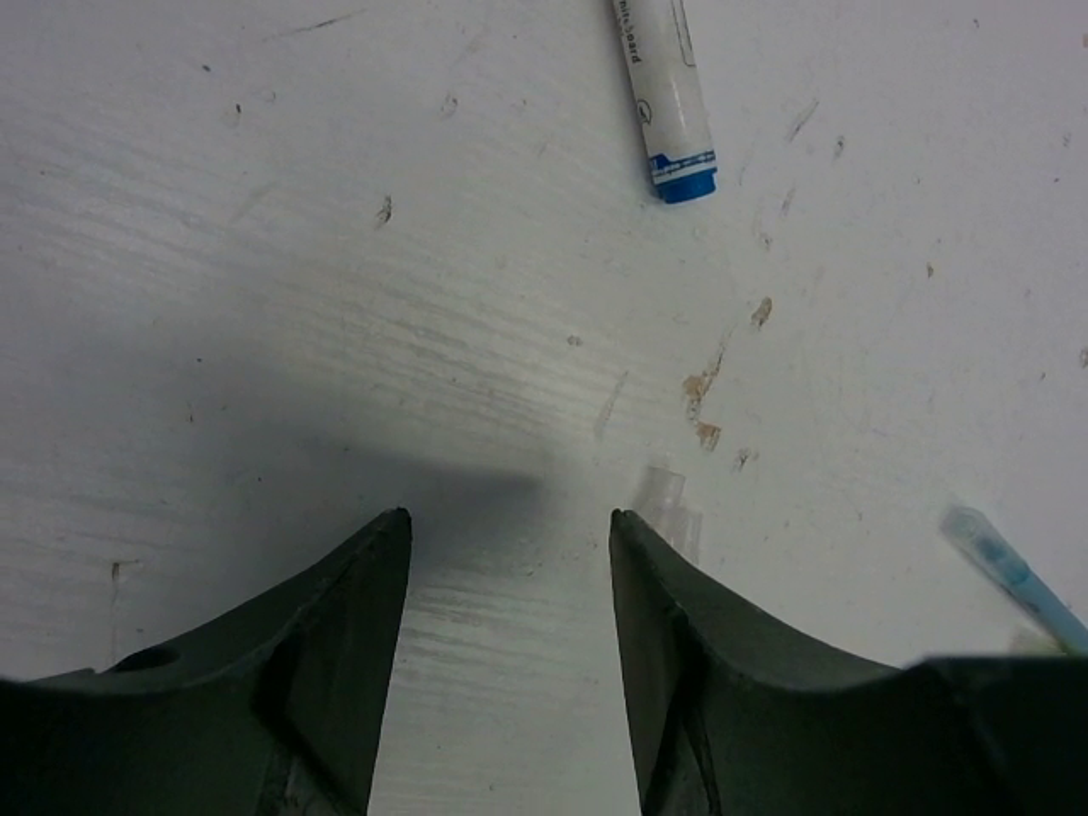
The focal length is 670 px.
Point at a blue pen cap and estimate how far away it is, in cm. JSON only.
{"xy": [697, 186], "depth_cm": 15.8}
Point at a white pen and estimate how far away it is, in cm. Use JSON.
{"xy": [655, 34], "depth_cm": 14.8}
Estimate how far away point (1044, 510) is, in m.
0.257
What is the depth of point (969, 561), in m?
0.242
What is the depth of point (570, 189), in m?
0.158
